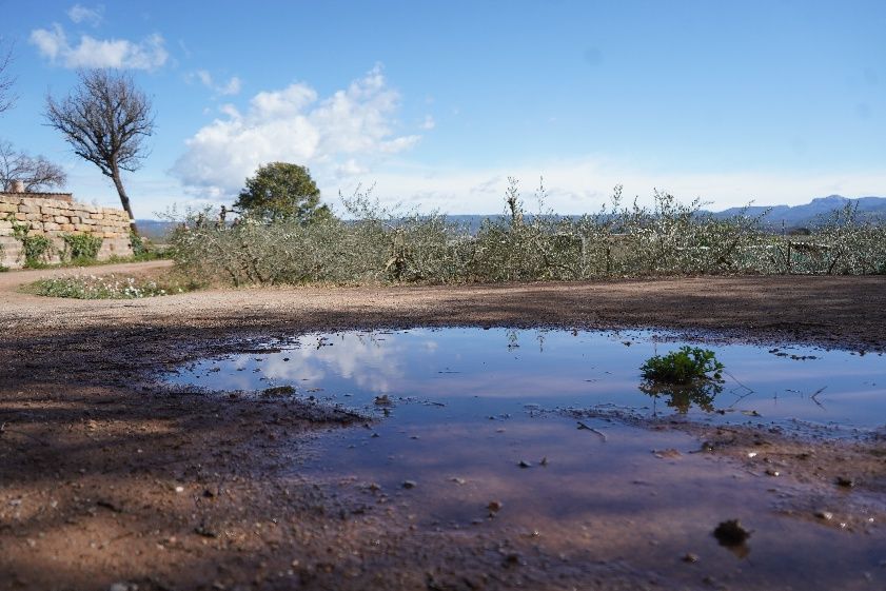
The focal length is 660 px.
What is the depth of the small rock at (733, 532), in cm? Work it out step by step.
Endpoints: (712, 533), (750, 533)
Actual size ≈ 13.3 cm
Apparent size = 750 − 712 = 38 px
Distance from the camera = focal length × actual size ÷ apparent size = 660 × 13.3 ÷ 38 = 231.0 cm
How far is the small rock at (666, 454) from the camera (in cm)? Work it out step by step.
Endpoints: (652, 454), (680, 452)
Actual size ≈ 13.2 cm
Apparent size = √((680 − 652)² + (454 − 452)²) = 28 px
Distance from the camera = focal length × actual size ÷ apparent size = 660 × 13.2 ÷ 28 = 311.1 cm
